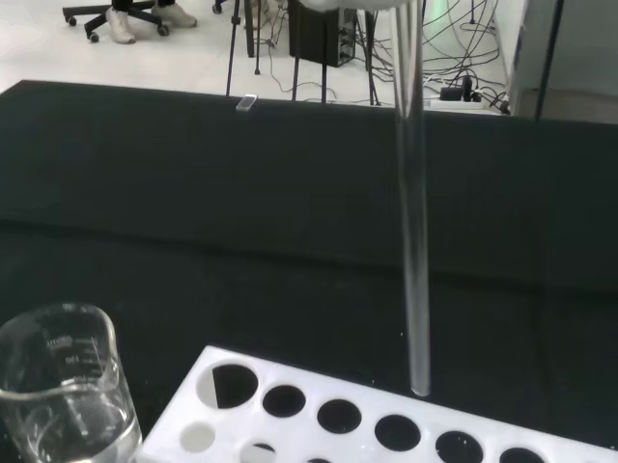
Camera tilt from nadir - 54 deg
